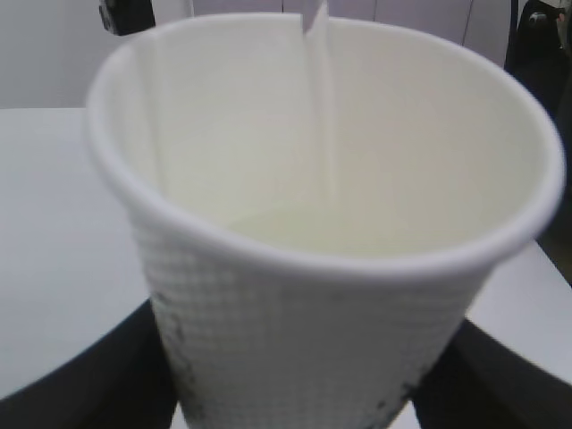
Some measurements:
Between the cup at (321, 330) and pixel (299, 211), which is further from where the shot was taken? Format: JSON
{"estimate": "pixel (299, 211)"}
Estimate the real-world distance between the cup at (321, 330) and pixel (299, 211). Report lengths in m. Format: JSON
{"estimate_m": 0.076}
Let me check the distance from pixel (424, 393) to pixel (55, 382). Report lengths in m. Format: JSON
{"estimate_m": 0.075}
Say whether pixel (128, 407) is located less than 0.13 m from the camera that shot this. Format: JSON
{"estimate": true}
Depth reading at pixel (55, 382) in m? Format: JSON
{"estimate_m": 0.074}
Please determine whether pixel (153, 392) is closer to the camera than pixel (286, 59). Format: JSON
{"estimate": true}
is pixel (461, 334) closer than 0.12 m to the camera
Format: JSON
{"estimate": true}
